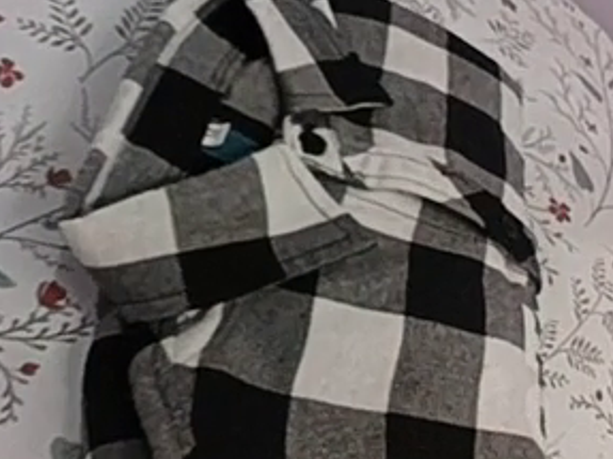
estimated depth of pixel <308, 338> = 0.251 m.
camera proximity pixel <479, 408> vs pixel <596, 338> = Pixel <479, 408>.
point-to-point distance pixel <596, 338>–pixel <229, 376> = 0.228 m.
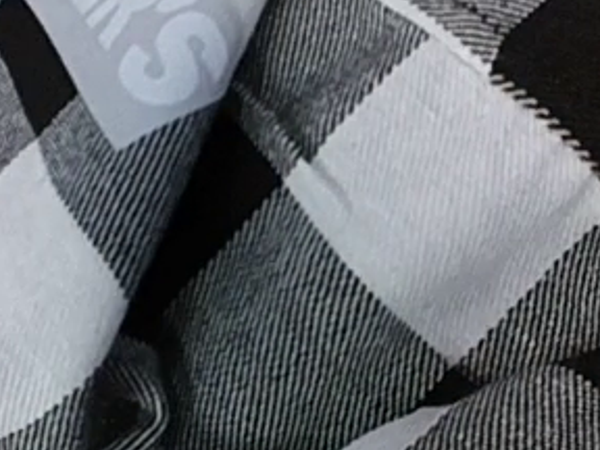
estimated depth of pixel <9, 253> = 0.119 m.
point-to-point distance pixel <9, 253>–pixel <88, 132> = 0.026 m.
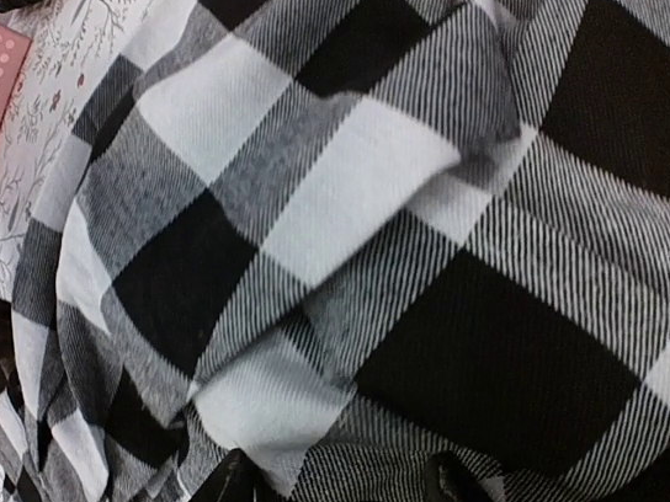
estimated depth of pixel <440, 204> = 0.082 m.
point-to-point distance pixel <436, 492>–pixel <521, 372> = 0.031 m.
